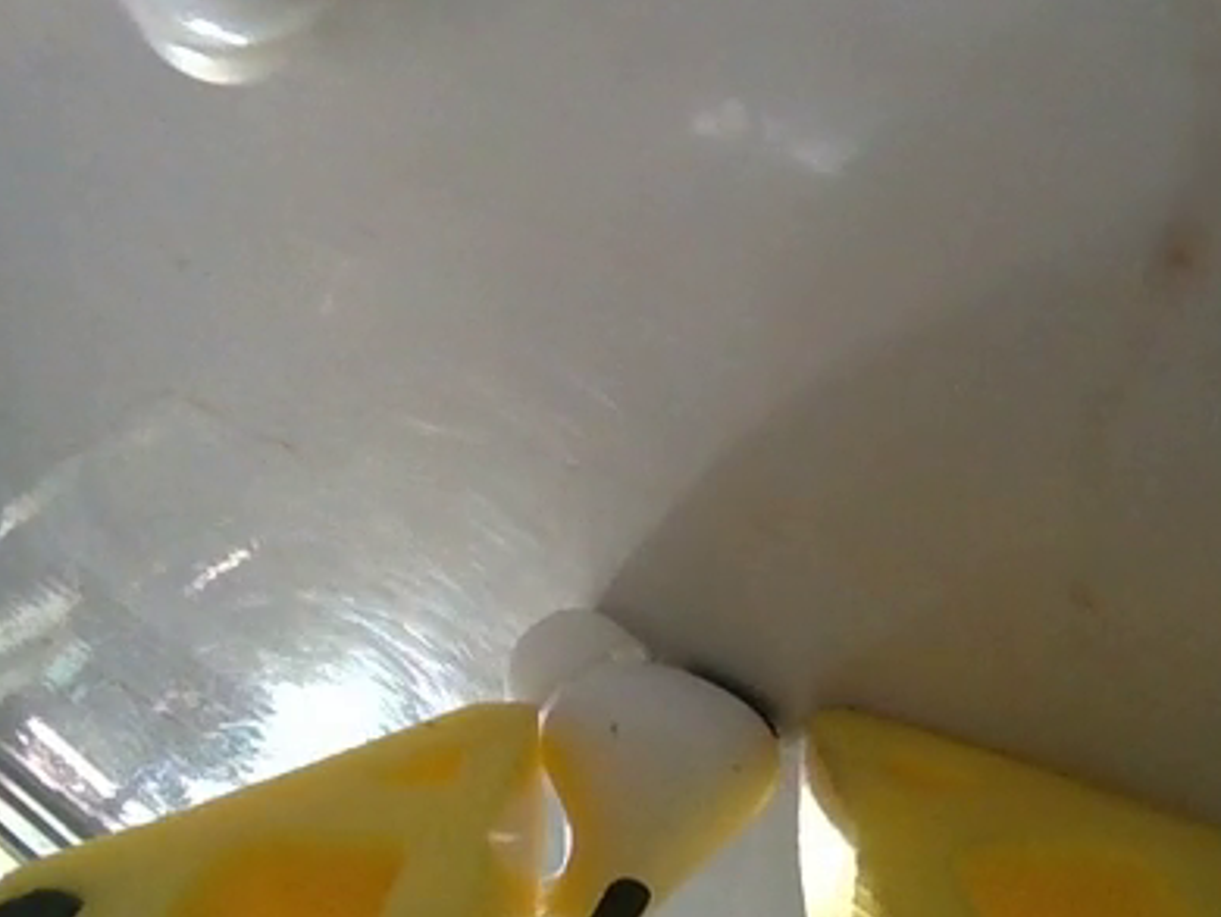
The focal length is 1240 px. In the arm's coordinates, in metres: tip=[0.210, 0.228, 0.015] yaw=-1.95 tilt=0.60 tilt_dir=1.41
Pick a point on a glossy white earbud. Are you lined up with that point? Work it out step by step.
Glossy white earbud: at (655, 758)
Spot straight below the gripper: (678, 762)
Error right in the picture ≈ 0.000 m
Error up in the picture ≈ 0.004 m
Picture right, in the arm's axes = (cos(yaw), sin(yaw)) = (cos(-1.95), sin(-1.95)) = (-0.370, -0.929)
Picture up, in the arm's axes = (-sin(yaw), cos(yaw)) = (0.929, -0.370)
Move = error right × picture right + error up × picture up = 0.000 × (-0.370, -0.929) + 0.004 × (0.929, -0.370) = (0.004, -0.001) m
New position = tip + move = (0.210, 0.228) + (0.004, -0.001) = (0.214, 0.227) m
Distance to move = √(0.004² + (-0.001)²) = 0.004 m
Lined up (within 0.02 m)? 0.004 < 0.02, so yes
